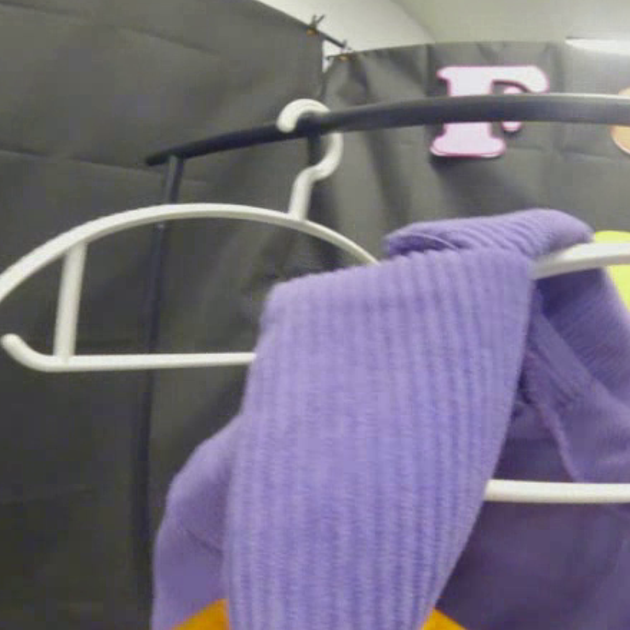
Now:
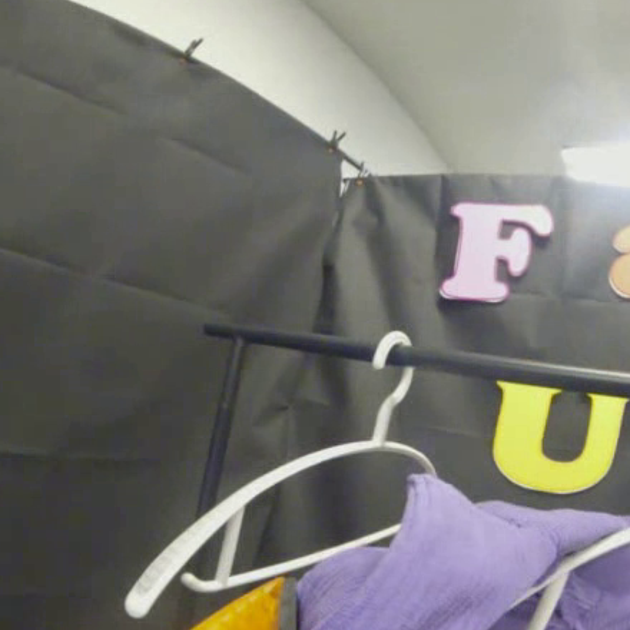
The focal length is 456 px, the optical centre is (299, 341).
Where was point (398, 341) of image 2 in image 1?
[311, 109]
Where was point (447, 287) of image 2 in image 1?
[438, 144]
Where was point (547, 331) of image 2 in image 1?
[549, 186]
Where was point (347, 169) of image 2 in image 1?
[329, 48]
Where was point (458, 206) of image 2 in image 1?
[446, 70]
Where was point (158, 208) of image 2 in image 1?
[121, 91]
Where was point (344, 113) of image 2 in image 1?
[326, 1]
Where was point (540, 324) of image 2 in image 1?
[541, 179]
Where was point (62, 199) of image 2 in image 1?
[22, 96]
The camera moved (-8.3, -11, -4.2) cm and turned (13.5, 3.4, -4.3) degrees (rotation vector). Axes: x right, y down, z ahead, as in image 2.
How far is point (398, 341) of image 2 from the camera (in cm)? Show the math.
Match in image 1: (311, 109)
Lens distortion: too large to triangulate
Depth by eye ≈ 34.5 cm
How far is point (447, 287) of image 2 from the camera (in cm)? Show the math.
Match in image 1: (438, 144)
Lens distortion: too large to triangulate
Depth by eye ≈ 118.8 cm
